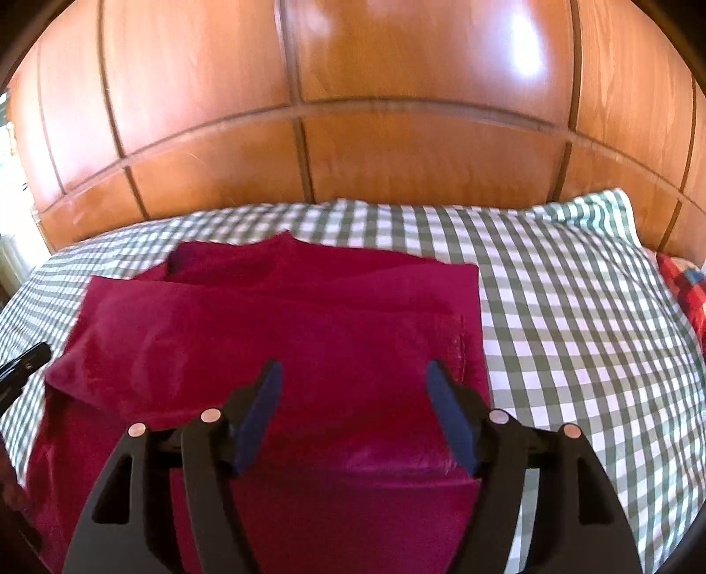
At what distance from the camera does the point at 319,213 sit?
0.32 m

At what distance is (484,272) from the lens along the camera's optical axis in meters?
0.24

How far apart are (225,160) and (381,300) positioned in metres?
0.35

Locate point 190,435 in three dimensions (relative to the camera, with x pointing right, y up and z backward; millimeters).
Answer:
(-47, -40, -61)

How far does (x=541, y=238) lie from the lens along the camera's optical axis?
0.28 meters

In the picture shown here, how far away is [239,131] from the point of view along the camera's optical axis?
1.055ft

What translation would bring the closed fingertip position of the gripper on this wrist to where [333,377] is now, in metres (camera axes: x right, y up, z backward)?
(-0.012, -0.009, -0.019)

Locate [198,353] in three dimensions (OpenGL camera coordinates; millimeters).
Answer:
(-104, -38, -160)

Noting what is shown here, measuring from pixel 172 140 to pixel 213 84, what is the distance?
0.426 ft

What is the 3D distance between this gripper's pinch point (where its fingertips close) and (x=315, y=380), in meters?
0.03

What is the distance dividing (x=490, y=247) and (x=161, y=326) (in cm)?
32.5

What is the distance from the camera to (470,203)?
1.192 ft

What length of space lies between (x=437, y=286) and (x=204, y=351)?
17.2 centimetres

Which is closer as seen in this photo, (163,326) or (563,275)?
(163,326)

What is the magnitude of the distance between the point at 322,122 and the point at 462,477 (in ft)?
1.29

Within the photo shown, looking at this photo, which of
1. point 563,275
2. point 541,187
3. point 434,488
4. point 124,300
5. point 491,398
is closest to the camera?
point 434,488

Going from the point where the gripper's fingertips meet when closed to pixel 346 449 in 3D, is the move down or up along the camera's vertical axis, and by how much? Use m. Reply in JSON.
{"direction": "down", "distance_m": 0.039}

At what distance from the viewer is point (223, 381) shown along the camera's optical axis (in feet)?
0.48

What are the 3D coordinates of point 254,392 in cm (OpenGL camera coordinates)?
(-3.4, -3.3, -8.6)

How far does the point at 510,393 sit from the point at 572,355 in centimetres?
8.3

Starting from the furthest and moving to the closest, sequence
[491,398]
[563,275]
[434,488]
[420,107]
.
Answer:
1. [420,107]
2. [563,275]
3. [491,398]
4. [434,488]

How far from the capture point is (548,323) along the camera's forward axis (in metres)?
0.20

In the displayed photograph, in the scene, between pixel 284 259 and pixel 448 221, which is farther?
pixel 448 221

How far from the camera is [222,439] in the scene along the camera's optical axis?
6.5 centimetres

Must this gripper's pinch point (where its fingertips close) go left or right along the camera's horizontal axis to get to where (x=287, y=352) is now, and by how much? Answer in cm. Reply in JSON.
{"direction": "left", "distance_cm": 4.1}

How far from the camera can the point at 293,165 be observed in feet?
1.17
